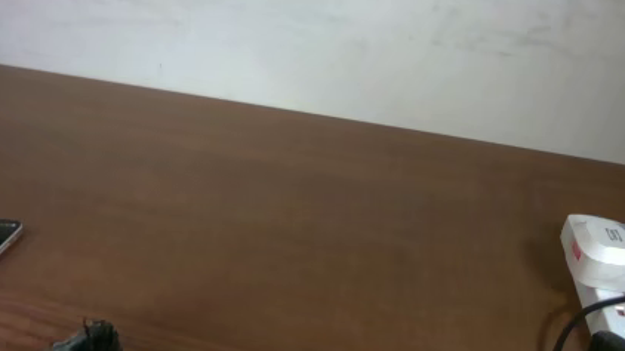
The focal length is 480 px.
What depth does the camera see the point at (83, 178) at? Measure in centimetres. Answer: 47.3 cm.
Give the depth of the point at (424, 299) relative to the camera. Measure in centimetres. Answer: 35.4 cm.
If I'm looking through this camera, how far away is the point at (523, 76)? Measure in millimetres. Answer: 562 mm.
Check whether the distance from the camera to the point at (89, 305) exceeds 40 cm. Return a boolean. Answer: False
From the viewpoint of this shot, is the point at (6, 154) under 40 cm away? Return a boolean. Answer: False
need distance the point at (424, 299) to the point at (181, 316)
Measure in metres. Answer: 0.172 m.
